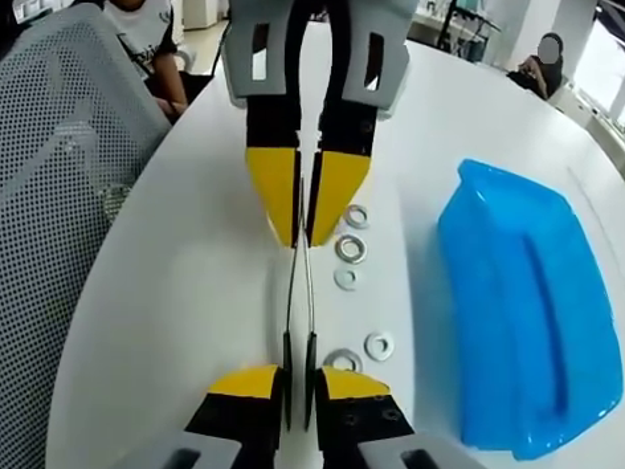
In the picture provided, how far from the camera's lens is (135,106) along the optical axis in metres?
0.188

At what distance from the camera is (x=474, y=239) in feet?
0.449

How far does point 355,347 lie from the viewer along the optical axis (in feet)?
0.433

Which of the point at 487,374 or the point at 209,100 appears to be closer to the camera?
the point at 487,374

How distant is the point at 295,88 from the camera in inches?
4.05

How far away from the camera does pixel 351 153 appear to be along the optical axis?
4.31 inches

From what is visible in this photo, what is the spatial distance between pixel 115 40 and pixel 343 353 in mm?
289

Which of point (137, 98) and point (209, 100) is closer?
point (137, 98)

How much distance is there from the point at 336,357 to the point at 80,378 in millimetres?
141

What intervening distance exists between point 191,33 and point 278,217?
4294 mm

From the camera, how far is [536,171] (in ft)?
0.906

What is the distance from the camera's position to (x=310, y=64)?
34.9 cm

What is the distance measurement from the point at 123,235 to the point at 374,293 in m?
0.160

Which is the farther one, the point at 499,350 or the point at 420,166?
the point at 420,166

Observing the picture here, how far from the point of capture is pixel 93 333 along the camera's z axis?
11.2 centimetres

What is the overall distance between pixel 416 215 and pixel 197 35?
4123 millimetres

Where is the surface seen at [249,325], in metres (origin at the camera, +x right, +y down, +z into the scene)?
(-0.031, 0.045, 0.133)

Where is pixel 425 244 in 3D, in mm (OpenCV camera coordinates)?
(76, 6, 177)

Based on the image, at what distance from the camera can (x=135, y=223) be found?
0.159 m

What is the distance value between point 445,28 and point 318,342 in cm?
224.2

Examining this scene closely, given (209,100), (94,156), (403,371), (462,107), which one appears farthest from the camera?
(462,107)

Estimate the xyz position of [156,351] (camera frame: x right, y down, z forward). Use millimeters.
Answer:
(-78, 58, 116)

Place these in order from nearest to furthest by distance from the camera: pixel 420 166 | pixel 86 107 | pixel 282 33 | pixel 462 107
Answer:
pixel 282 33 → pixel 86 107 → pixel 420 166 → pixel 462 107
